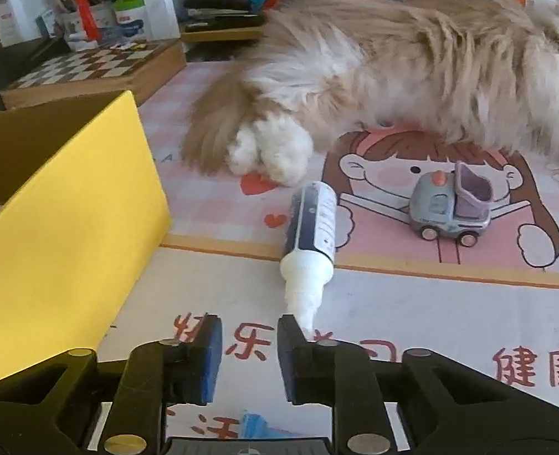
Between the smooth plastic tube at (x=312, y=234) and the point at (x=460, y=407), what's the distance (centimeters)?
They're about 18.8 cm apart.
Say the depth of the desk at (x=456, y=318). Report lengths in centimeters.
I'd estimate 23.1 cm.
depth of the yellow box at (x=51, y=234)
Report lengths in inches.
The yellow box at (x=51, y=234) sits about 7.5 in away.
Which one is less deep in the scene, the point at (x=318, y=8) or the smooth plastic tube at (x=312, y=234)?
The smooth plastic tube at (x=312, y=234) is closest.
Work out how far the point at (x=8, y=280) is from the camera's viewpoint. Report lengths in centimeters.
About 16.3 cm from the camera.
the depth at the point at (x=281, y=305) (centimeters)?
About 25.2 cm from the camera.
